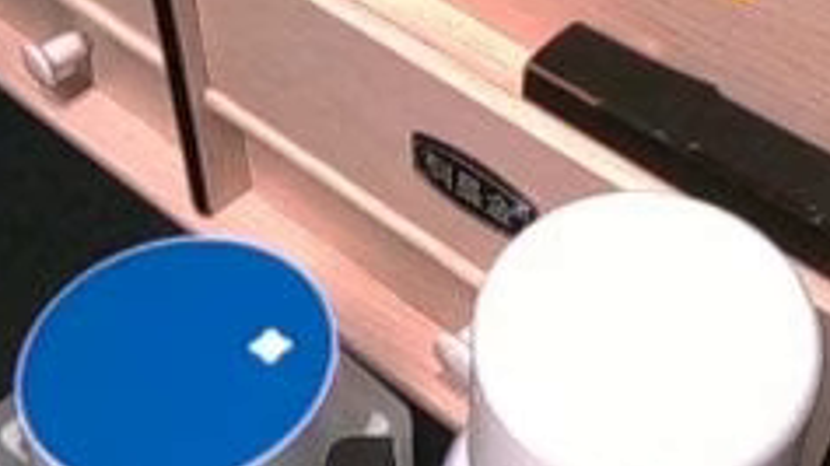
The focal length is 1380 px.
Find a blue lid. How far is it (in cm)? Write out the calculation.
Position in the image: (180, 359)
Endpoints: (19, 364), (334, 364)
Span in pixels = 334 - 19 = 315 px
True span ≈ 5.3 cm
Distance = focal length × true span / span in pixels = 1380 × 5.3 / 315 = 23.2 cm
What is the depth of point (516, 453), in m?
0.130
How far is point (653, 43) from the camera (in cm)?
28.7
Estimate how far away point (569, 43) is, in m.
0.288
